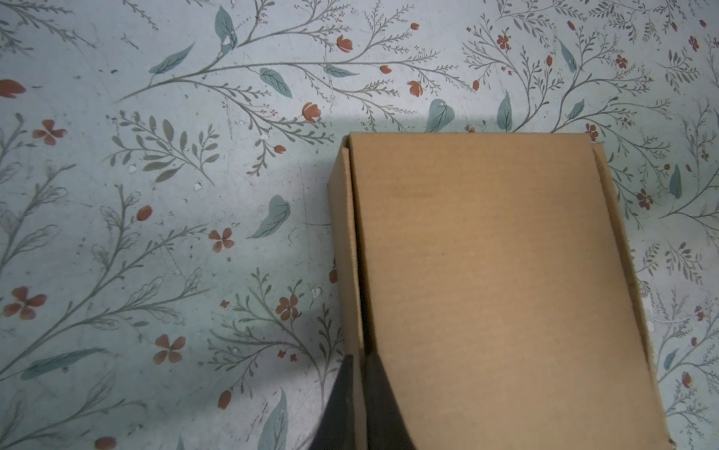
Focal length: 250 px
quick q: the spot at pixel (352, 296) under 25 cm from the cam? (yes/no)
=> yes
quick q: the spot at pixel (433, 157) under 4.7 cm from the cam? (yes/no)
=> no
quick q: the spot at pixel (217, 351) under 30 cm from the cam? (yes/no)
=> yes
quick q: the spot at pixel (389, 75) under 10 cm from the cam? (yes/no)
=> no
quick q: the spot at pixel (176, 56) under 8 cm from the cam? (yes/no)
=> no
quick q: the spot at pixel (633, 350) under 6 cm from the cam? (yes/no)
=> no
